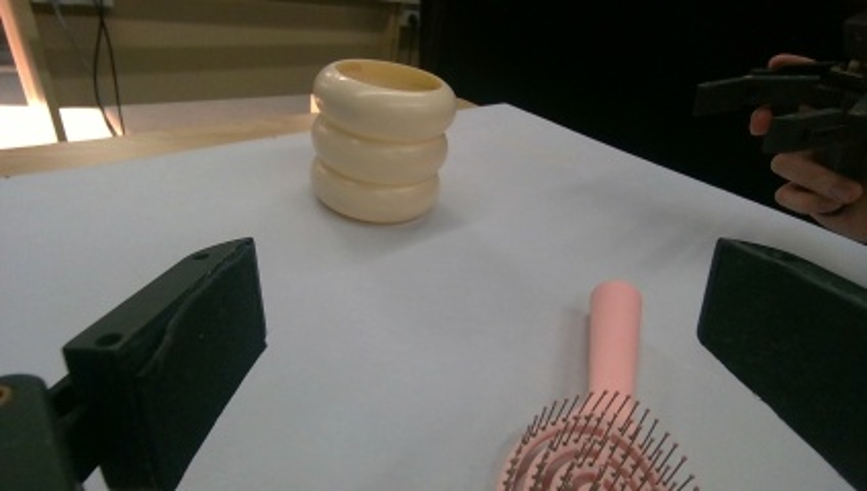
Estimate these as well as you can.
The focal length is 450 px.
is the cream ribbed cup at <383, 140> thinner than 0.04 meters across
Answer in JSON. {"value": false}
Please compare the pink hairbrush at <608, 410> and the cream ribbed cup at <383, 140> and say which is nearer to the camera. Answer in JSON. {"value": "pink hairbrush"}
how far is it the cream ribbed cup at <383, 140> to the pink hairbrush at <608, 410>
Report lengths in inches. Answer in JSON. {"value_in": 8.2}
